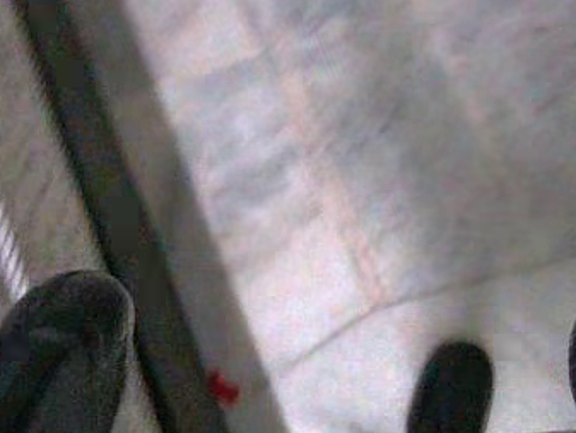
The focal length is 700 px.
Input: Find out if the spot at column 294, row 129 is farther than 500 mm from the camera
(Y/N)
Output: Y
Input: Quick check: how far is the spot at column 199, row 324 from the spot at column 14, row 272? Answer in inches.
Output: Around 14.2 in.
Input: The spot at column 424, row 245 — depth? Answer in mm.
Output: Roughly 651 mm.
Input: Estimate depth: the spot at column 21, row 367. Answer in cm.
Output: That's 7.2 cm.
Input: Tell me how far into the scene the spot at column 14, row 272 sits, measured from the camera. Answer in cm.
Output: Looks like 30.5 cm.
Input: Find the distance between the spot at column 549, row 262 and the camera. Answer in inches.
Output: About 25.2 in from the camera.
